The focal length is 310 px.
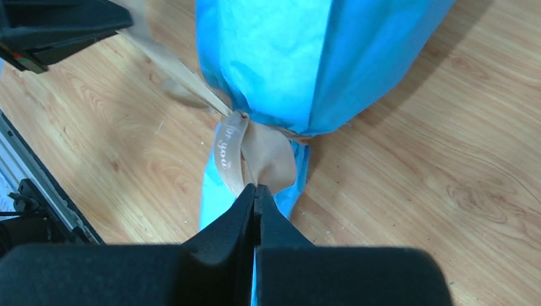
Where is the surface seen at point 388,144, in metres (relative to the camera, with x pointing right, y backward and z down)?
(0.103, -0.272, -0.007)

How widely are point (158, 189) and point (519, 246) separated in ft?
1.236

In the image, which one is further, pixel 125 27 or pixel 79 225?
pixel 79 225

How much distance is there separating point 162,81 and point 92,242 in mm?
290

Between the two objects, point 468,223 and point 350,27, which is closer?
point 350,27

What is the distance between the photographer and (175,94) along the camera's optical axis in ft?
1.234

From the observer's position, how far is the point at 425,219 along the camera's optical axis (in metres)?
0.263

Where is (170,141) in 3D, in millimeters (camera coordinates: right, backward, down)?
(-126, -390, -15)

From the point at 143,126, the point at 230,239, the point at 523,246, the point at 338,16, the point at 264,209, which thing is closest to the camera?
the point at 230,239

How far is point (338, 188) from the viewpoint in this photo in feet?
0.970

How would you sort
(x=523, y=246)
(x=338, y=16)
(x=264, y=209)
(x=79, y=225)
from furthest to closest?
(x=79, y=225), (x=523, y=246), (x=338, y=16), (x=264, y=209)

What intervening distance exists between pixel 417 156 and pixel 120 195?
0.388 meters

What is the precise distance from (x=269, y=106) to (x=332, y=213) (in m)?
0.159

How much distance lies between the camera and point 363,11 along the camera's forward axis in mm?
148

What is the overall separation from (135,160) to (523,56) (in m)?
0.423

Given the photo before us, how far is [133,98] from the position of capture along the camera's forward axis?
1.356ft

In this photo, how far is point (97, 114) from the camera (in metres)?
0.452

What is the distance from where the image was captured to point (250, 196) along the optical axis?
0.125 meters

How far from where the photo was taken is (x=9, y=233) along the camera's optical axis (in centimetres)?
46.1

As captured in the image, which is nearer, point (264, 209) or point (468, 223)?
point (264, 209)

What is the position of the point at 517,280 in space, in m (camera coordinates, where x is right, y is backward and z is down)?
(0.189, -0.237, 0.097)

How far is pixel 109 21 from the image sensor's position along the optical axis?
234 mm

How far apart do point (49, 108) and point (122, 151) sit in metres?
0.187
